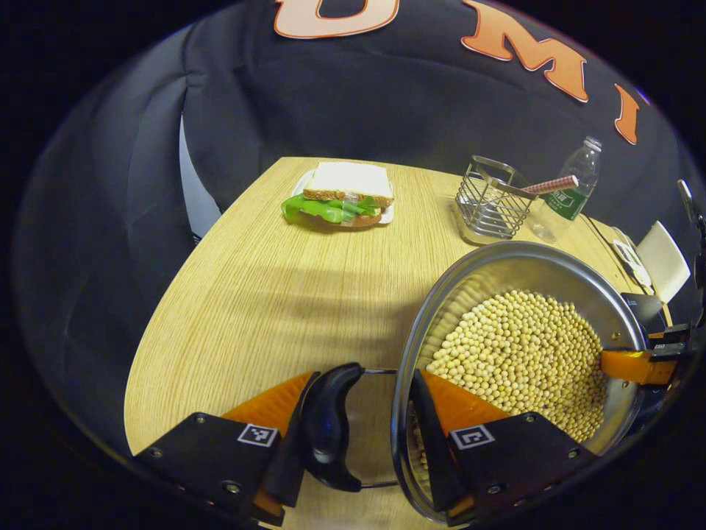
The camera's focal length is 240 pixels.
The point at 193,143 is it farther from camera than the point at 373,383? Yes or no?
Yes.
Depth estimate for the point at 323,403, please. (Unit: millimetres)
95 mm.
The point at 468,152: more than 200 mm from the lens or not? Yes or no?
Yes.
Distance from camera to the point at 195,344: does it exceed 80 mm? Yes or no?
Yes.
